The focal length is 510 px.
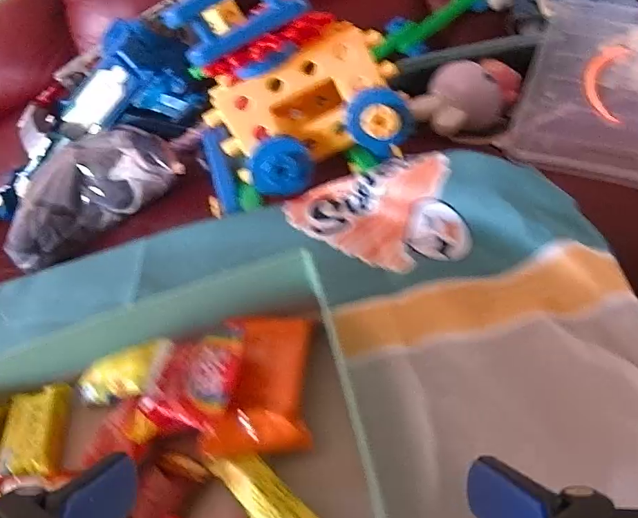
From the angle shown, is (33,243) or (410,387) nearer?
(410,387)

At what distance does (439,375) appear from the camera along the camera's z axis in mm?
317

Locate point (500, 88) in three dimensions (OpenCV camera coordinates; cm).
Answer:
(27.5, -26.6, 72.2)

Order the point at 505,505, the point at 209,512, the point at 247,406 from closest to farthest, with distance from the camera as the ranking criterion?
the point at 505,505, the point at 209,512, the point at 247,406

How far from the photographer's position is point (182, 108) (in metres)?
0.78

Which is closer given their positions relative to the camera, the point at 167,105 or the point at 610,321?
the point at 610,321

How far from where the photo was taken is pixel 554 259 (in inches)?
13.82

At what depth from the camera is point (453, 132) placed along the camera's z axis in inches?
27.76

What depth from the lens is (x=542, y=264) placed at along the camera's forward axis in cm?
35.8

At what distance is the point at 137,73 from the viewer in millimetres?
747

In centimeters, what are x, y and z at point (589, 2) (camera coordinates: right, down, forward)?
(46.4, -46.3, 72.4)

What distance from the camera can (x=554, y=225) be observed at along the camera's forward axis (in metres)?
0.36

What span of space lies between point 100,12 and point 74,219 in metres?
0.55

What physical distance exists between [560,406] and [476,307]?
4.00 inches

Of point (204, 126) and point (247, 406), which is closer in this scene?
point (247, 406)

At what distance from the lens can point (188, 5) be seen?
0.47 m

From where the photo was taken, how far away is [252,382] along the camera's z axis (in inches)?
12.60

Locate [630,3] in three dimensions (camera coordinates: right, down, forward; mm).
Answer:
(537, -467, 696)

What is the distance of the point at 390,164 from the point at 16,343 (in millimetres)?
419

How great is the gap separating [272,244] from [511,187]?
0.22 meters

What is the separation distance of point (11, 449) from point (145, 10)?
2.949 ft

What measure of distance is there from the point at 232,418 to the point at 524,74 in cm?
72.3

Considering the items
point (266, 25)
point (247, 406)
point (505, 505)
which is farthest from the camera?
point (266, 25)
